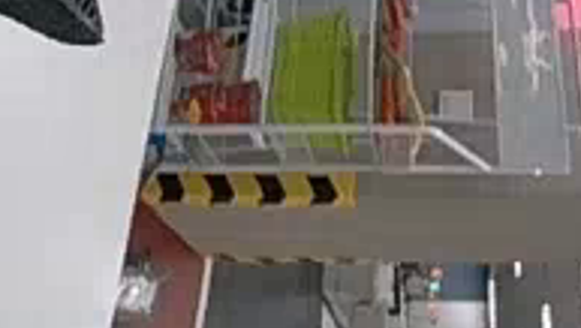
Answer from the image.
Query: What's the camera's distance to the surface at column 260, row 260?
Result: 326.5 cm
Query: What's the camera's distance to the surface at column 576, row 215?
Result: 230.7 cm
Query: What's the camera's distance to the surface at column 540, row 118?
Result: 179.3 cm
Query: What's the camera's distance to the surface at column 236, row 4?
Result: 278.8 cm
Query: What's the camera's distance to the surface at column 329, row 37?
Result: 177.2 cm
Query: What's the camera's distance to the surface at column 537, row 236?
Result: 251.8 cm
